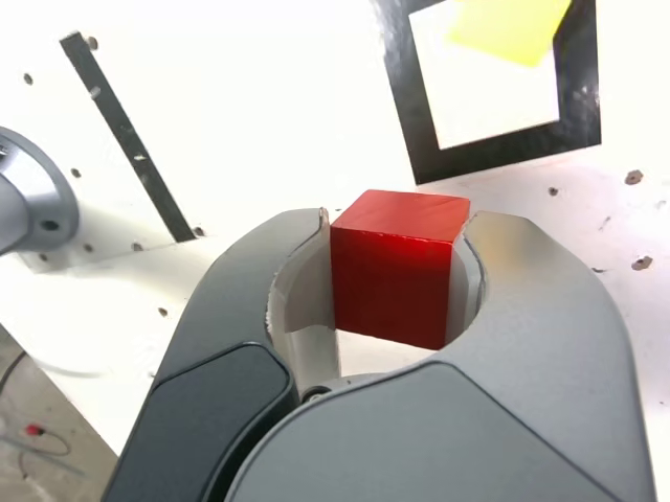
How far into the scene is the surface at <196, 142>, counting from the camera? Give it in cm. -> Maybe 26.8 centimeters.
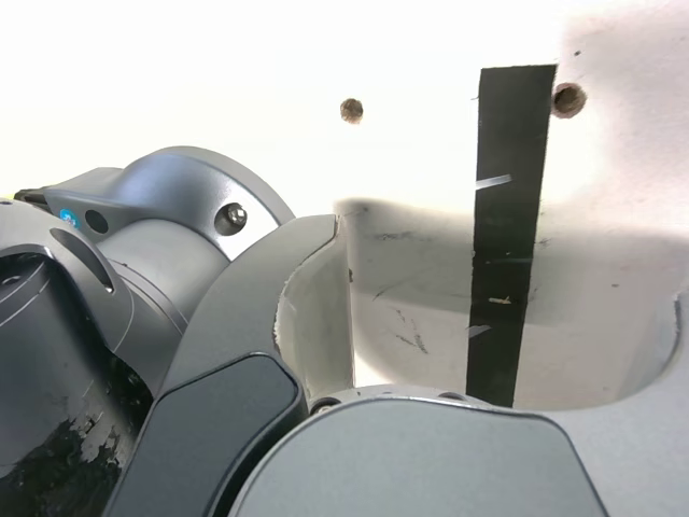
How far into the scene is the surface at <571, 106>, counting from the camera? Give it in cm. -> Maybe 11.9 centimeters.
